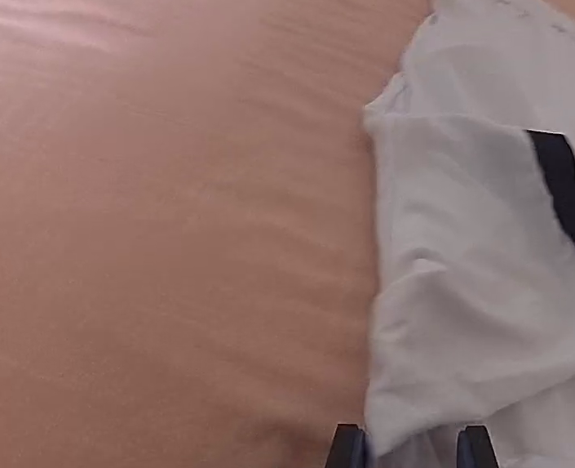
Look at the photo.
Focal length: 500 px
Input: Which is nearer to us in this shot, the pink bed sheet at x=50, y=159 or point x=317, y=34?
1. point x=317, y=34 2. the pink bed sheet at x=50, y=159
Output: 2
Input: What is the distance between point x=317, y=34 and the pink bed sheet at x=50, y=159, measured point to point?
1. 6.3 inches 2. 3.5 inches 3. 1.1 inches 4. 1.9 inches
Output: 1
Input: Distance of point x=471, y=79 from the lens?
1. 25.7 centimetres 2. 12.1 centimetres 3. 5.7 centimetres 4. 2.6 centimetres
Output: 1
